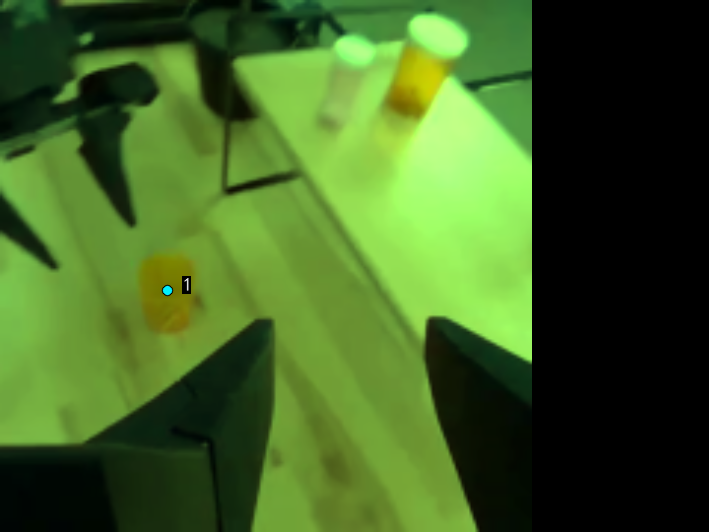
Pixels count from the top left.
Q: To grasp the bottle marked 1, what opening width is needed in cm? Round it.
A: 4
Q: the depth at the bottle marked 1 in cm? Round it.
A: 36
